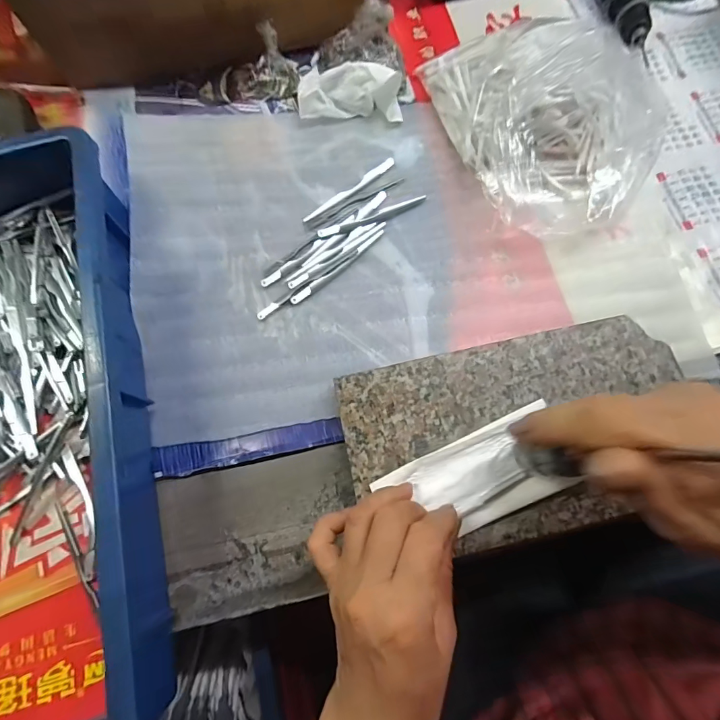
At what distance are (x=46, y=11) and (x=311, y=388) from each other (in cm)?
40.0

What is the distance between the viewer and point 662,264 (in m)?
0.329

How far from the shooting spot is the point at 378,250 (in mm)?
343

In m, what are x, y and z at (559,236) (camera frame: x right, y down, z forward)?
(0.178, -0.110, 0.343)

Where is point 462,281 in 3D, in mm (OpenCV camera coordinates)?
(89, -68, 332)

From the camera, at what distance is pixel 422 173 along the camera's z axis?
36.3 cm

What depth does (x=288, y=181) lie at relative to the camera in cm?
36.6

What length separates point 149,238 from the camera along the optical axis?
1.106 feet

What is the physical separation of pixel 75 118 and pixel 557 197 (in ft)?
1.612

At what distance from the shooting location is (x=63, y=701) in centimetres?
25.5

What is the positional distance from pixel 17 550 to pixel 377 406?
283 millimetres

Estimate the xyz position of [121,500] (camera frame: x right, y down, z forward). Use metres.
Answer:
(-0.140, 0.082, 0.225)

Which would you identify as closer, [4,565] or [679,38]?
[4,565]

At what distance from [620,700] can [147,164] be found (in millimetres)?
551

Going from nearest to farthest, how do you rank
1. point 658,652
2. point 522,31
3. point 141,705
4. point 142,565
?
point 141,705
point 142,565
point 658,652
point 522,31

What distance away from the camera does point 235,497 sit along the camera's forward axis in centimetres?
29.3

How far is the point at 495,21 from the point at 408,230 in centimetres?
28.1

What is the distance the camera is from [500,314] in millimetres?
324

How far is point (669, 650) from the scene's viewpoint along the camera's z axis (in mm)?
273

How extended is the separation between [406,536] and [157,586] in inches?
6.82

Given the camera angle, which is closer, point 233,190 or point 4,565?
point 4,565

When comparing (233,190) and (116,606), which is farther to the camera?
(233,190)

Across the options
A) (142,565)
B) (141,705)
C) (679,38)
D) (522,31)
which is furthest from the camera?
(679,38)
